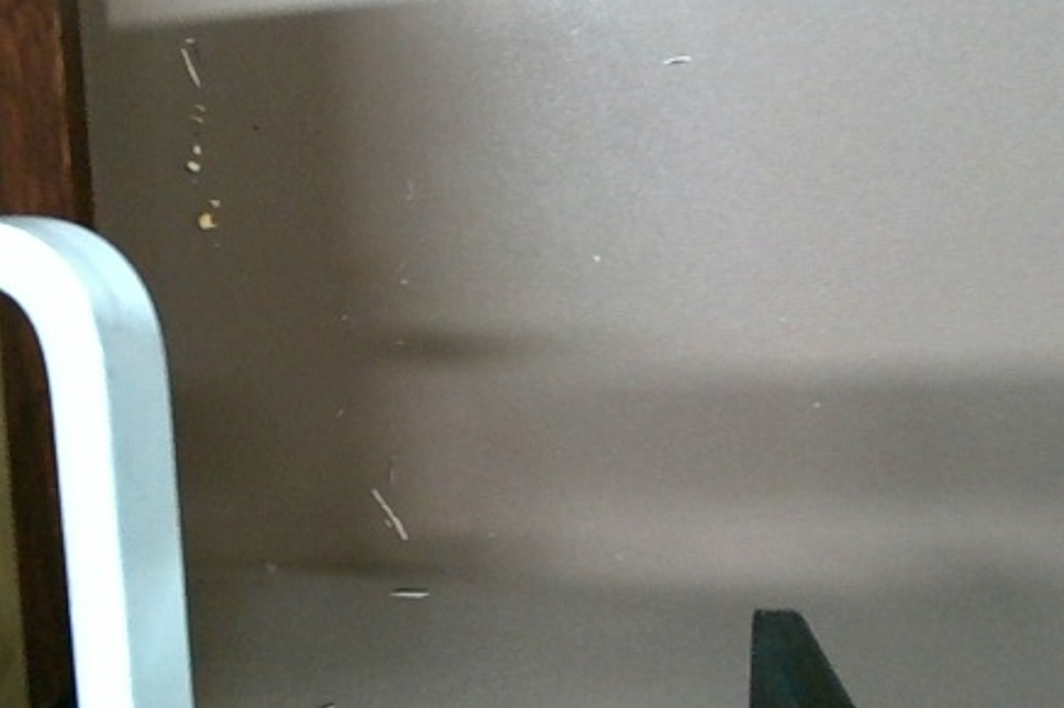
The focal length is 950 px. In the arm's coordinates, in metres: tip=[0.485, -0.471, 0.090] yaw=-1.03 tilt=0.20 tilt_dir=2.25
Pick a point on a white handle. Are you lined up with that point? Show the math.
White handle: at (84, 299)
Going straight down, the gripper lands at: (571, 455)
Gap right in the image ≈ -0.032 m
Gap up in the image ≈ 0.066 m
Image right, in the arm's axes = (cos(yaw), sin(yaw)) = (cos(-1.03), sin(-1.03)) = (0.515, -0.857)
Image up, in the arm's axes = (-sin(yaw), cos(yaw)) = (0.857, 0.515)
Move = gap right × image right + gap up × image up = -0.032 × (0.515, -0.857) + 0.066 × (0.857, 0.515) = (0.040, 0.061) m
Target = tip + move = (0.485, -0.471) + (0.040, 0.061) = (0.525, -0.410) m
Length of the move = √(0.040² + 0.061²) = 0.073 m
Lined up (within 0.02 m)? 0.073 ≥ 0.02, so no
